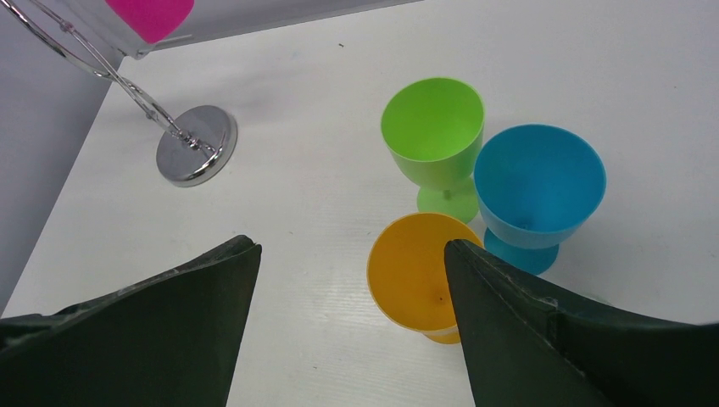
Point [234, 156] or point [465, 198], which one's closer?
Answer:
Point [465, 198].
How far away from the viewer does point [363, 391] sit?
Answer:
38.2 cm.
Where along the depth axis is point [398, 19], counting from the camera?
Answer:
58.5 cm.
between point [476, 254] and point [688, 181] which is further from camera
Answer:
Point [688, 181].
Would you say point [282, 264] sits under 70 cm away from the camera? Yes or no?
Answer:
Yes.
